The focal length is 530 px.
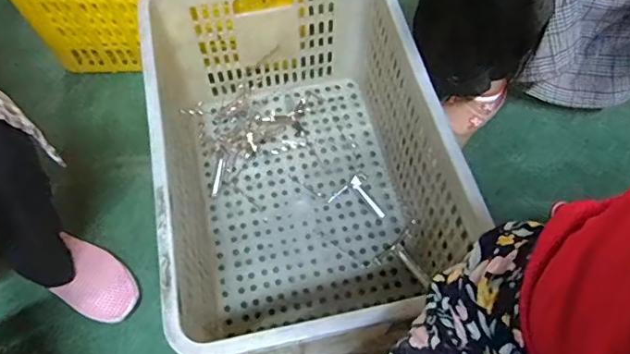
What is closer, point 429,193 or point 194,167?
point 429,193

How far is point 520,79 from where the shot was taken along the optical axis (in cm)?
78.8

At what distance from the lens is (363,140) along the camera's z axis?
944mm

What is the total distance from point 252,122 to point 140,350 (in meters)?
0.415

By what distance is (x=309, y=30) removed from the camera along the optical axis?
87.6 centimetres

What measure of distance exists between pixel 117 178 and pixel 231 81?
262mm

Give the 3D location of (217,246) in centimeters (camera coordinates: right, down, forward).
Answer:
(-15.7, 11.1, 85.0)

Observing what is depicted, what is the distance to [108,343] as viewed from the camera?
2.553 ft

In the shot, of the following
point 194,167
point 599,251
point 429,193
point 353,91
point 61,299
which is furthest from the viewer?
point 353,91

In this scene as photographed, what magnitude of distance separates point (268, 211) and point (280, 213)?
21 mm

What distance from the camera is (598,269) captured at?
23.5cm

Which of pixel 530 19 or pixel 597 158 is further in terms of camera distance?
pixel 597 158

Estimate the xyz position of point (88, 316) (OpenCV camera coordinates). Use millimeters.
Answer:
(-341, 210, 795)

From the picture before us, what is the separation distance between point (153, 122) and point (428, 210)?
38.2 cm

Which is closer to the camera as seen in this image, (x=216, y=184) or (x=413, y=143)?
(x=413, y=143)

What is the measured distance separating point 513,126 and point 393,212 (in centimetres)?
29.1

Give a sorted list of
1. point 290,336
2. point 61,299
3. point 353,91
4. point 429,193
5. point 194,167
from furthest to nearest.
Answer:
point 353,91, point 194,167, point 61,299, point 429,193, point 290,336

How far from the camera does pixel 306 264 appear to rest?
833 millimetres

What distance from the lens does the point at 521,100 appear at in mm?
976

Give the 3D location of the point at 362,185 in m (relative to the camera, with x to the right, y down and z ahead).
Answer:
(0.079, 0.013, 0.891)

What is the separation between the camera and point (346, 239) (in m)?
0.850

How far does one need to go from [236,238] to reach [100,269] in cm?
21.3

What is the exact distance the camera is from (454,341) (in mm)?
337
